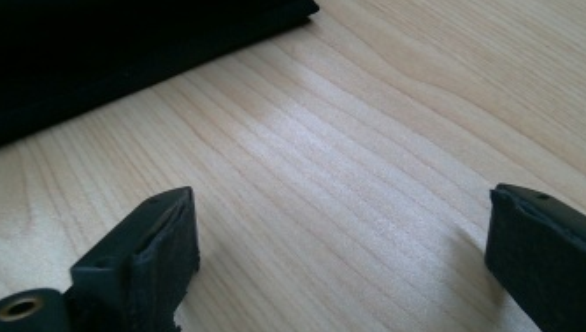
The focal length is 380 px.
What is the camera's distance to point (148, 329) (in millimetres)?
63

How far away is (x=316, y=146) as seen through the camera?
12.2 centimetres

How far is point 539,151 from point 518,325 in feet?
0.187

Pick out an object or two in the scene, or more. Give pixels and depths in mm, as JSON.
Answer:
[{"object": "glove", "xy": [69, 28], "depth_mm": 124}]

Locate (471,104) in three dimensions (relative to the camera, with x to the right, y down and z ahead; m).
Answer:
(0.062, -0.021, 0.130)

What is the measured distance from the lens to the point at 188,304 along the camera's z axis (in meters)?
0.099

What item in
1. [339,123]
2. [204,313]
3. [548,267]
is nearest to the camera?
[548,267]

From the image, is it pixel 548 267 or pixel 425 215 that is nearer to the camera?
pixel 548 267

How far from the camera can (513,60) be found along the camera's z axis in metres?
0.140

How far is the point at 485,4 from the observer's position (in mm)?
155

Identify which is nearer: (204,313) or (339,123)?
(204,313)

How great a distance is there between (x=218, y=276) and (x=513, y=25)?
14.5 cm

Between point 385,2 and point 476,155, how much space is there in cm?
7.6

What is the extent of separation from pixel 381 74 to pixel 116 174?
0.094m

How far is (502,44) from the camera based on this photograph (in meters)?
0.144

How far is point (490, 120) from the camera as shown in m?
0.127

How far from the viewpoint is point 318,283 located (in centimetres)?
10.1

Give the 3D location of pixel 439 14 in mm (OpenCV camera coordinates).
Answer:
(59, -61, 152)
